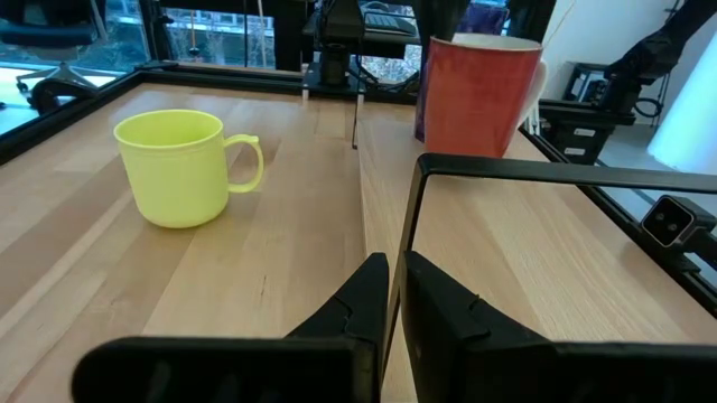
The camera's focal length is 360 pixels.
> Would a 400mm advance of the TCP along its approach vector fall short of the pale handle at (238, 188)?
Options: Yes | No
No
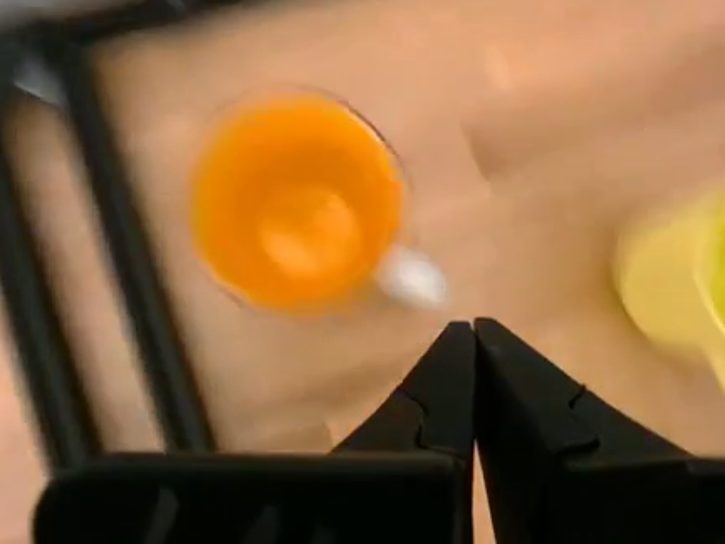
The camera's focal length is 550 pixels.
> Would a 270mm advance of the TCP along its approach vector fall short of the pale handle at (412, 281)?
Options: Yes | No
No
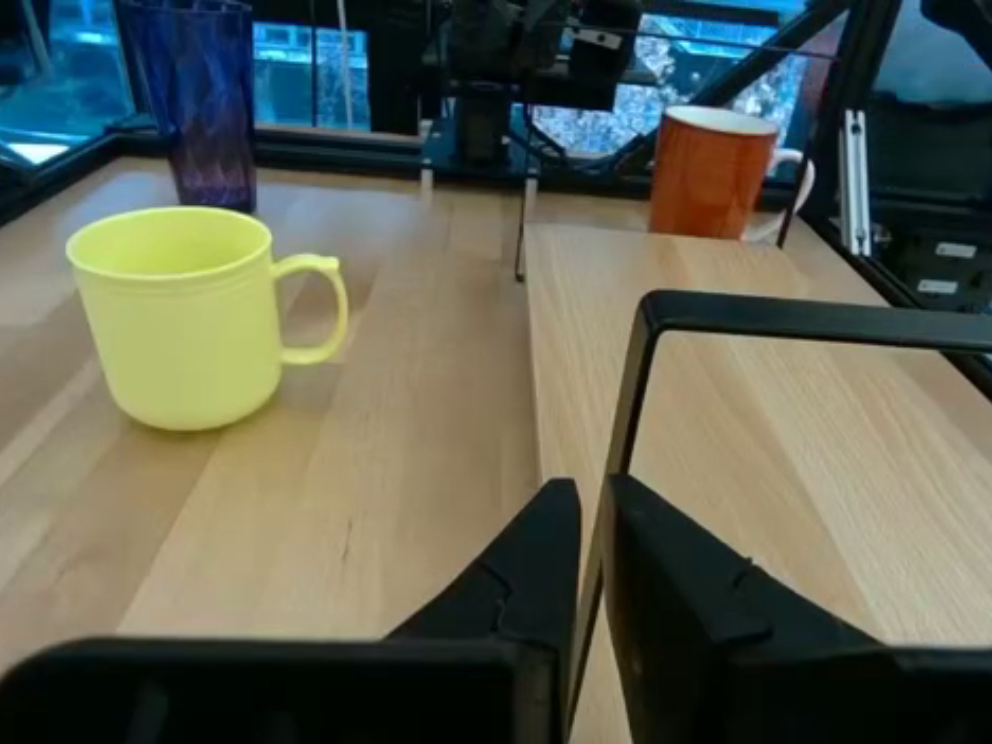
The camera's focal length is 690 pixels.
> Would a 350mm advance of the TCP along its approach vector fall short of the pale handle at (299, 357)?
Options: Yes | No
No
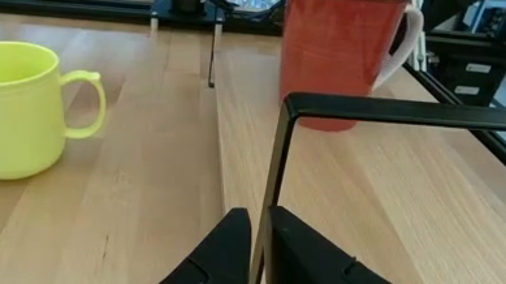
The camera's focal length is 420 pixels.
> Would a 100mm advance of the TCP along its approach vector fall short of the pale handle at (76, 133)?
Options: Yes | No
Yes
